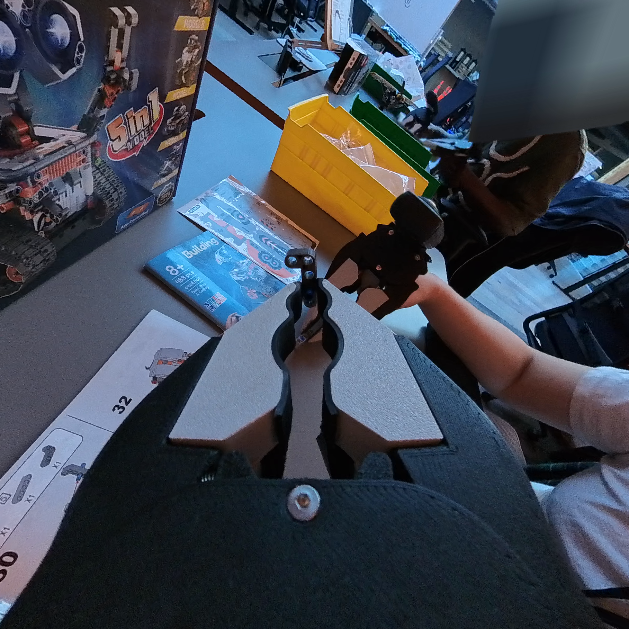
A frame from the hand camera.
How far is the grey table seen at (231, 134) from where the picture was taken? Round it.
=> It's roughly 48 centimeters from the lens.
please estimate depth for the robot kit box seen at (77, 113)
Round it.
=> The camera is 15 centimeters from the robot kit box seen at (77, 113).
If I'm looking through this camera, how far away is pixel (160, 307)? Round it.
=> About 26 centimeters from the camera.
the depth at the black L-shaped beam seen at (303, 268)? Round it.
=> 14 centimeters from the camera.
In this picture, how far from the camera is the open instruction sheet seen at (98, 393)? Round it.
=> About 20 centimeters from the camera.
